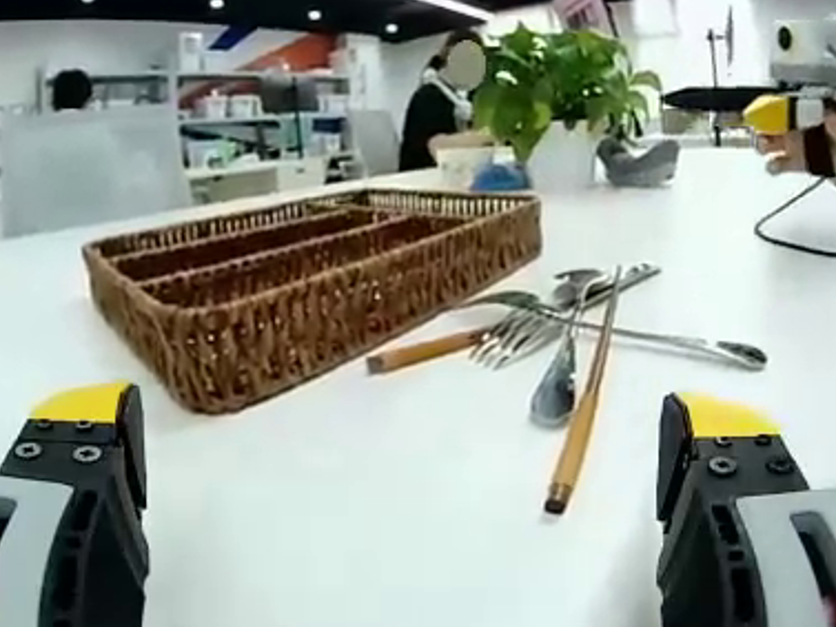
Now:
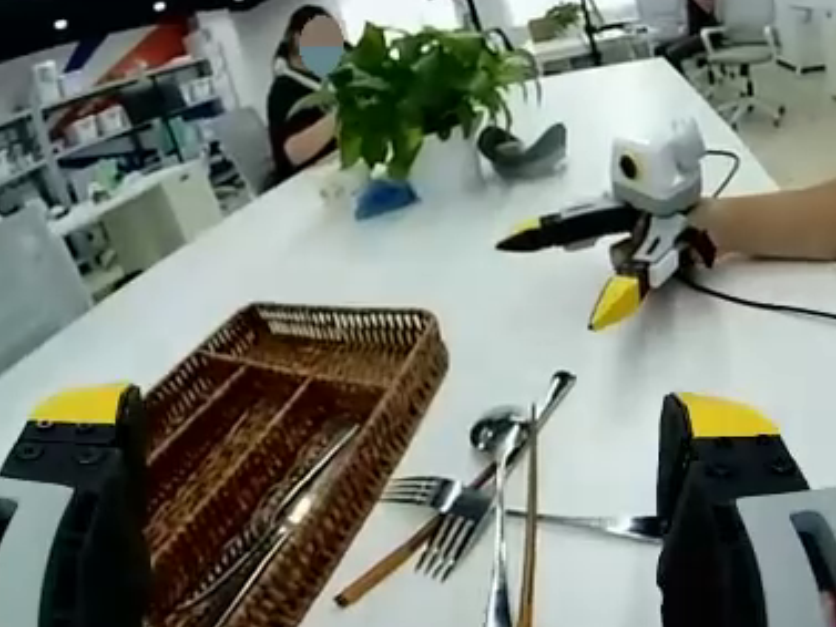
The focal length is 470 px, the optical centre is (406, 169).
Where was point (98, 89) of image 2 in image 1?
[237, 74]
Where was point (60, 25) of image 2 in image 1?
[216, 4]
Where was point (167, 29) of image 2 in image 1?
[316, 40]
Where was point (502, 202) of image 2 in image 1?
[608, 196]
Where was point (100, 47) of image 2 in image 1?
[248, 37]
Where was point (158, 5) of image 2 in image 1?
[313, 13]
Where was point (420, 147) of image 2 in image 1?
[545, 130]
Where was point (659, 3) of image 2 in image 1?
hidden
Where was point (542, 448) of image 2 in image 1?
[622, 301]
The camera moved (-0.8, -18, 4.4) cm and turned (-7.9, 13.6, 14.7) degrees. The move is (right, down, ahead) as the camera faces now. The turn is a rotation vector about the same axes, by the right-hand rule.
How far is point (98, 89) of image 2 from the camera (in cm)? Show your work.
Same point in image 1: (237, 74)
Lens distortion: too large to triangulate
Depth by eye ≈ 374.8 cm
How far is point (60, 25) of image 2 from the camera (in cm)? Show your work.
Same point in image 1: (216, 4)
Lens distortion: too large to triangulate
Depth by eye ≈ 362.2 cm
